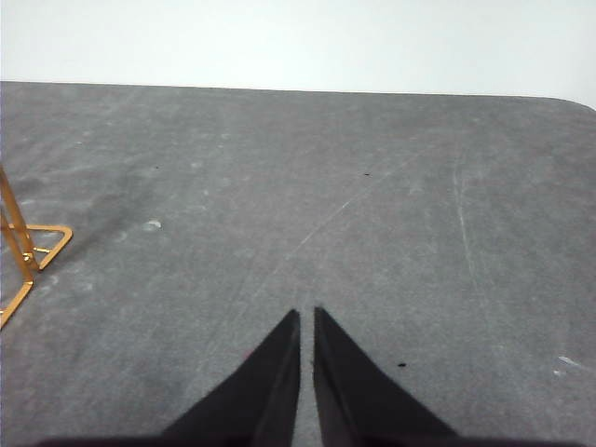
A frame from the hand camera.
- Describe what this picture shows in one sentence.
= A mostly empty dark grey surface with faint scuffs and a pale background behind it, with part of a gold-coloured metal frame at the left edge and dark gripper fingers at the bottom.
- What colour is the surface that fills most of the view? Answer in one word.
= Grey
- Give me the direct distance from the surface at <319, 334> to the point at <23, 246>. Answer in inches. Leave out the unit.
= 10.6
